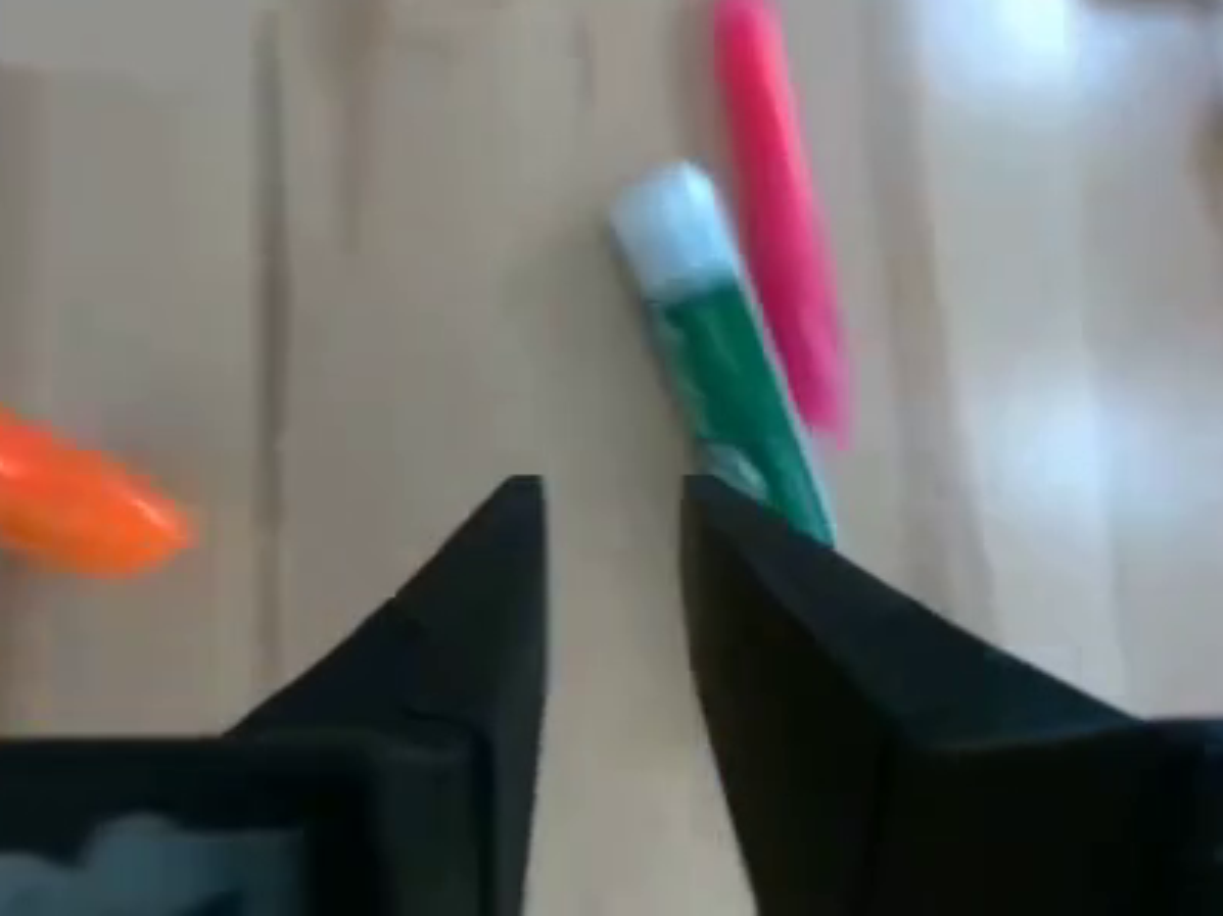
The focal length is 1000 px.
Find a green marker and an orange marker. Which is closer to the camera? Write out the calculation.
Green marker: at (669, 215), depth ≈ 15.9 cm
Orange marker: at (41, 491), depth ≈ 12.8 cm
Comparison: 12.8 < 15.9
Closer: orange marker
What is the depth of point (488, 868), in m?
0.060
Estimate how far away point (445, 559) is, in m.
0.083
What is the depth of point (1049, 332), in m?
0.210
